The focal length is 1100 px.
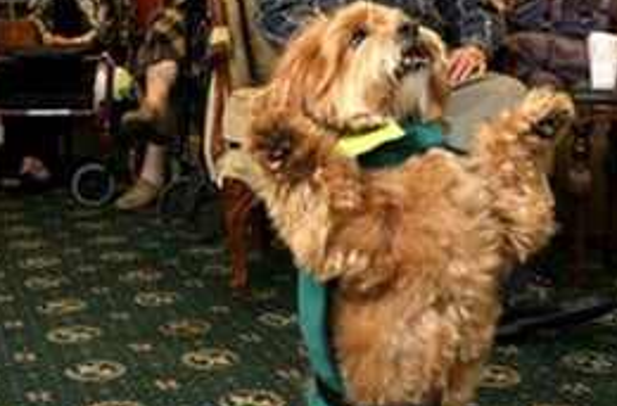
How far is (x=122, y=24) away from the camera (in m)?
4.79

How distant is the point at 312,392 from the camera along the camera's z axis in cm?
135

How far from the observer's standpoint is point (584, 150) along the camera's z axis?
9.82 ft

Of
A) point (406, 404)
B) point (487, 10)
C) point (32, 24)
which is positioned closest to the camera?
point (406, 404)

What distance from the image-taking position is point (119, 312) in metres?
2.83

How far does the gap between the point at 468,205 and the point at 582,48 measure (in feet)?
8.28

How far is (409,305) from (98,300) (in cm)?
185

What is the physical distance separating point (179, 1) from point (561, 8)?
2.12 metres

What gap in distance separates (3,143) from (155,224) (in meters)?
1.22

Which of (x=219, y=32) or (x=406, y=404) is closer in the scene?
(x=406, y=404)

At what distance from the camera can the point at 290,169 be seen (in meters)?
1.14

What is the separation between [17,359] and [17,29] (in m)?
2.58

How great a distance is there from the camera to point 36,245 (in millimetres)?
3608

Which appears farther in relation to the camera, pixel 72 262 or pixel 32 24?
pixel 32 24

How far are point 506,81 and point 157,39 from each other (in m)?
1.93

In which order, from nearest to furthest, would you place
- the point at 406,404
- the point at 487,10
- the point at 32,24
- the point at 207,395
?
the point at 406,404 < the point at 207,395 < the point at 487,10 < the point at 32,24

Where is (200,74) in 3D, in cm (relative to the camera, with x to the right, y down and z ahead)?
(-41, -49, 415)

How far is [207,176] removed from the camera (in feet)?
13.0

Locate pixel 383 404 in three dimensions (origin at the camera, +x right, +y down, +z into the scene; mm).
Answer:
(83, 226, 1243)

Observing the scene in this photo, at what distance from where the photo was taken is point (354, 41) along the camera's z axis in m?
1.26

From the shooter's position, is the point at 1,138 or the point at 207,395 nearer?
the point at 207,395

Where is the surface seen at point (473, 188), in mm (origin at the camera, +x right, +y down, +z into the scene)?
(182, -16, 1239)
